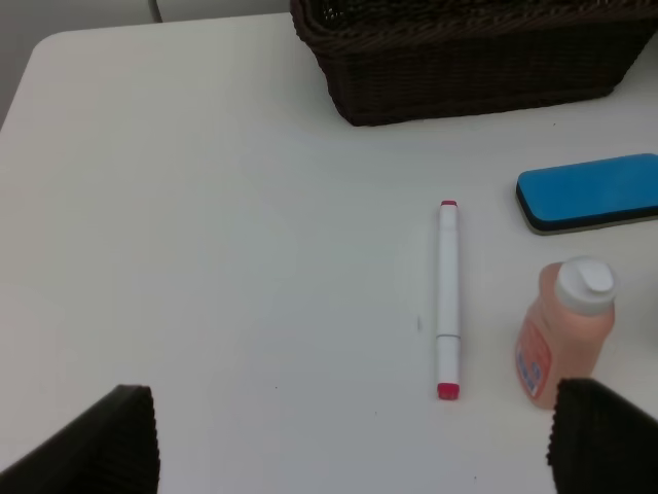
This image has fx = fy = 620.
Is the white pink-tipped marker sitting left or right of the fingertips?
right
